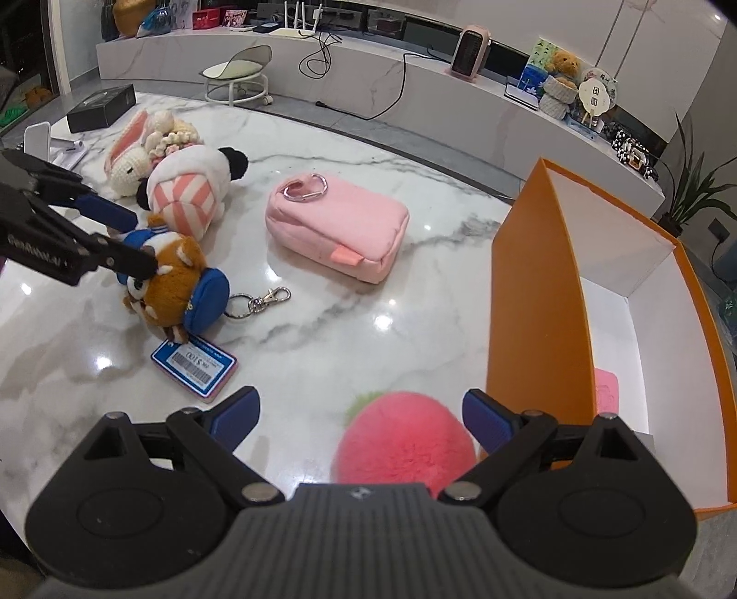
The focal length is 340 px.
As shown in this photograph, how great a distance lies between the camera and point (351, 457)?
6.54 inches

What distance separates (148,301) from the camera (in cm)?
20.0

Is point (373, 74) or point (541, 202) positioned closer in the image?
point (541, 202)

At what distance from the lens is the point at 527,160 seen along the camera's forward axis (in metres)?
1.216

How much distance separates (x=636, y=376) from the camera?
29.1 centimetres

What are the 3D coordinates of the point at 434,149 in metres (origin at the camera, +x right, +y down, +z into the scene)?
(0.292, -0.660, 1.287)

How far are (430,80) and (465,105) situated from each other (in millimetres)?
168

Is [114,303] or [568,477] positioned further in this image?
[114,303]

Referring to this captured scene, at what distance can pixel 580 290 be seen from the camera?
0.170m

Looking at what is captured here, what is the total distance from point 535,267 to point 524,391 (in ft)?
0.316

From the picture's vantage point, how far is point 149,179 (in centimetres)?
26.6

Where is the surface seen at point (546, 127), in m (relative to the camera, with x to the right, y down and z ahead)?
(0.716, -0.714, 1.072)

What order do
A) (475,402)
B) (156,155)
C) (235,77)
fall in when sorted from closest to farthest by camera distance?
(475,402), (156,155), (235,77)

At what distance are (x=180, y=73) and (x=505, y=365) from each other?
84.74 inches

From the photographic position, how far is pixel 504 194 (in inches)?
46.85

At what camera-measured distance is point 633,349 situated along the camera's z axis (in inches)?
12.31

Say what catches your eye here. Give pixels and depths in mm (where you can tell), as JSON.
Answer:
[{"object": "green tuft", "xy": [362, 404]}, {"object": "pink pouch", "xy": [338, 230], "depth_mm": 271}, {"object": "crochet rabbit", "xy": [134, 156], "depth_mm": 282}, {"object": "blue price tag", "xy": [196, 363], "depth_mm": 230}, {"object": "table", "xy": [368, 349], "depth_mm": 265}, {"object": "black box", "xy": [101, 108], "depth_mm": 377}]

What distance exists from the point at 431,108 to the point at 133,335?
1.373m
